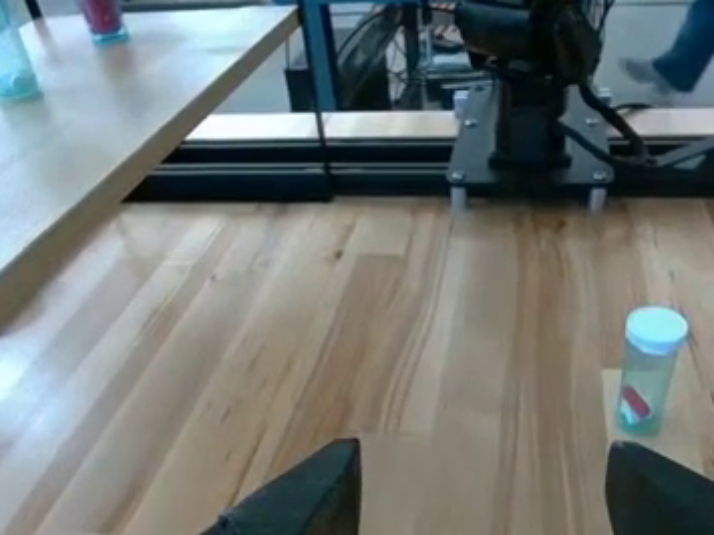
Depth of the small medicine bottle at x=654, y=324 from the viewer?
Depth: 29.2 cm.
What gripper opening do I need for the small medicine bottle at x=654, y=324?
It measures about 2.2 cm.
